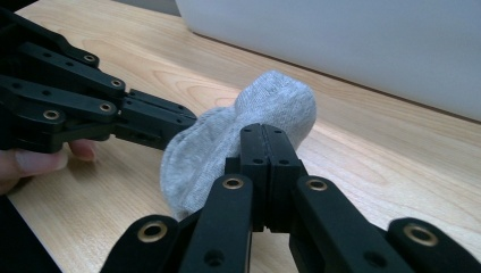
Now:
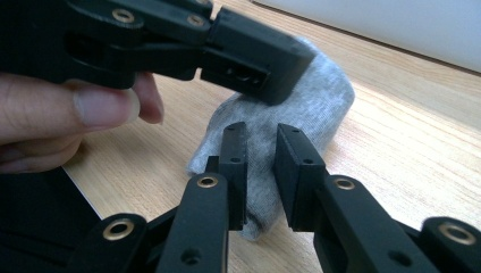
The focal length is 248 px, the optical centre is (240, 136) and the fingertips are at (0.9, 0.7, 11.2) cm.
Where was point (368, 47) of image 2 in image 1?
[287, 69]
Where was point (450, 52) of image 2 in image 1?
[352, 73]
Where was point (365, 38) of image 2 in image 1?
[286, 61]
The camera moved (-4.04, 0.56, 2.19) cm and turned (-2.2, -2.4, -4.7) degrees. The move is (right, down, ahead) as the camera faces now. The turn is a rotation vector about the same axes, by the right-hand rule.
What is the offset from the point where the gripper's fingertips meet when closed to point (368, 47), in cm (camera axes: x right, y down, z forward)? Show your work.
In image 1: (287, 69)
Lens distortion: small
With the camera's turn undone = (287, 69) rotated by (2.2, 2.4, 4.7) degrees = (304, 63)
Shift in x = 304 − 368 = -64 px
Pixels from centre = 304 − 240 = 64 px
Depth = (focal length × move right − pixels from centre × move ahead) / shift = (248 × (-4.04) − 64 × 2.19) / (-64) = (-1001.92 − 140.16) / (-64) = -1142.08 / (-64) = 17.8 cm
Right of the camera ≈ 9.3 cm
Down from the camera ≈ -6.5 cm
Offset = (right, down, depth) − fingertips = (9.3, -6.5, 17.8) − (0.9, 0.7, 11.2) = (8.4, -7.2, 6.6) cm
Between the fingers? no
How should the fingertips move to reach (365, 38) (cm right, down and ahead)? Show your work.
In image 1: (286, 61)
Lens distortion: small
With the camera's turn undone = (286, 61) rotated by (2.2, 2.4, 4.7) degrees = (304, 54)
Shift in x = 304 − 365 = -61 px
Pixels from centre = 304 − 240 = 64 px
Depth = (focal length × move right − pixels from centre × move ahead) / shift = (248 × (-4.04) − 64 × 2.19) / (-61) = (-1001.92 − 140.16) / (-61) = -1142.08 / (-61) = 18.7 cm
Right of the camera ≈ 9.6 cm
Down from the camera ≈ -7.5 cm
Offset = (right, down, depth) − fingertips = (9.6, -7.5, 18.7) − (0.9, 0.7, 11.2) = (8.7, -8.2, 7.5) cm
Between the fingers? no
